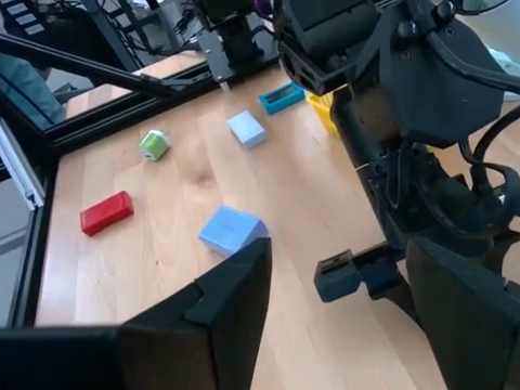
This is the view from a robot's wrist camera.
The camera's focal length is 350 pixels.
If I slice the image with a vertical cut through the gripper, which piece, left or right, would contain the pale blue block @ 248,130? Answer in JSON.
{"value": "left"}
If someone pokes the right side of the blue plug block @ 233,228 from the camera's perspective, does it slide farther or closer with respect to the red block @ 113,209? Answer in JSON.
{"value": "closer"}
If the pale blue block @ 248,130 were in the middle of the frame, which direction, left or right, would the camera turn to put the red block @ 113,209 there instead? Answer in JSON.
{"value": "left"}
